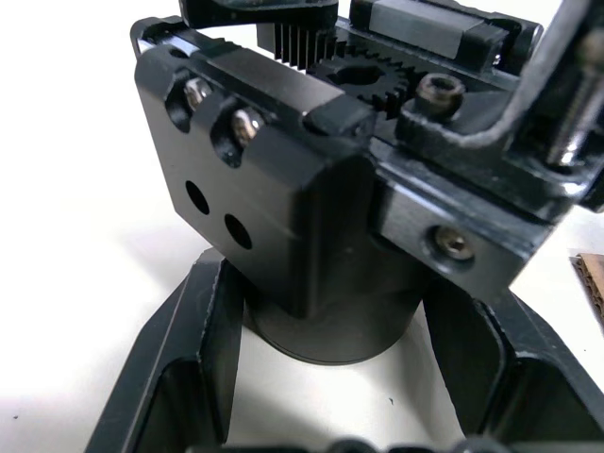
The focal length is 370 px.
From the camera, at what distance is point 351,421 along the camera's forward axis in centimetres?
7.8

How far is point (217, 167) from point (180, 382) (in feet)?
0.111

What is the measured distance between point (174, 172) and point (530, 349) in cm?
6.4

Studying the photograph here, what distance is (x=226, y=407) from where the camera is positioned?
6.6cm

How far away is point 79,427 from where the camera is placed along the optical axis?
7.4 centimetres

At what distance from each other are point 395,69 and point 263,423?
0.075m

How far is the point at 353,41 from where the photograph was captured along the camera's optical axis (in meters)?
0.066

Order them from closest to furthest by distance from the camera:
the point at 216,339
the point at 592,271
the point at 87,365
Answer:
the point at 216,339 < the point at 87,365 < the point at 592,271

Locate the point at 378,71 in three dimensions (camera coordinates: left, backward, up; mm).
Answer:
(-13, -60, 25)

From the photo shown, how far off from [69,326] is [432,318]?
0.283 ft

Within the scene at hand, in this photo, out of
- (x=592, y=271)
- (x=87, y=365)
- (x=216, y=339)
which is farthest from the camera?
(x=592, y=271)

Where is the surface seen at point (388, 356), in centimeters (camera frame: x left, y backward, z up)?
(-2.1, -8.8, -3.2)

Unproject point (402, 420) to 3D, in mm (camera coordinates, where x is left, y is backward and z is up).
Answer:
(-22, -79, -43)

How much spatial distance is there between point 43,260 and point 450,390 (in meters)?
0.109

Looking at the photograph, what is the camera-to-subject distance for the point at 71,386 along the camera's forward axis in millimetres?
79

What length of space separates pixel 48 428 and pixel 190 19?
3.39 inches

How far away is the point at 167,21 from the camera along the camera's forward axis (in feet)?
0.216

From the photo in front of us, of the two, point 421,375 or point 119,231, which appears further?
point 119,231

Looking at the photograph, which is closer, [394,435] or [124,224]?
[394,435]

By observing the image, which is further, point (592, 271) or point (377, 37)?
point (592, 271)

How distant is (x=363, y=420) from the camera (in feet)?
0.258

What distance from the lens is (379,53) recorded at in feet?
0.208

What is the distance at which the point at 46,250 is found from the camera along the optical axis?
0.104 meters
